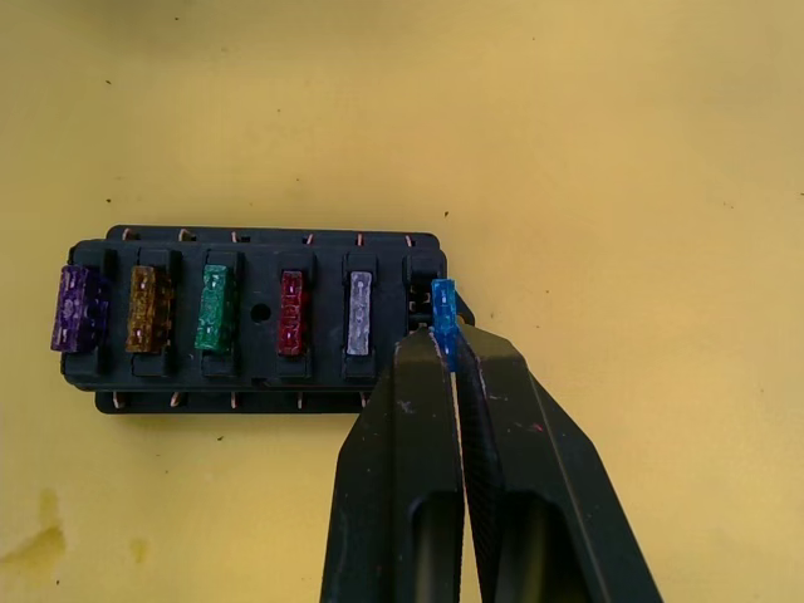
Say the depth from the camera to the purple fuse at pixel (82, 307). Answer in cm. 11.4 cm
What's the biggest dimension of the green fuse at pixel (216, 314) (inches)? 0.8 in
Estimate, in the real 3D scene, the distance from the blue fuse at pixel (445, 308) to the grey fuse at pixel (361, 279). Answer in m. 0.024 m
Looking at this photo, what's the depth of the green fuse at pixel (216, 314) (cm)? 11.5 cm
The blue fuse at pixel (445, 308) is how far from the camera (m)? 0.112 m
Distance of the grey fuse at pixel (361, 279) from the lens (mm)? 124 mm
